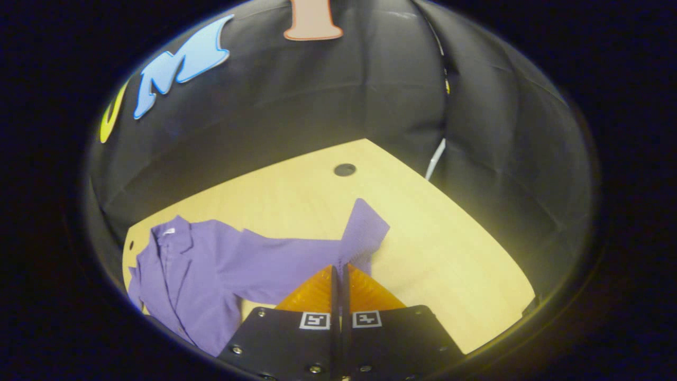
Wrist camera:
Q: Could you estimate how far the table at (449, 265) is from the camera? A rough figure will do. Spell it out.
A: Seven inches
Q: Let me know the depth of the surface at (299, 70). A rough figure will do. Spell it out.
A: Twelve inches
Q: Range to the surface at (212, 289)? A rough figure will do. Spell it out.
A: Six inches
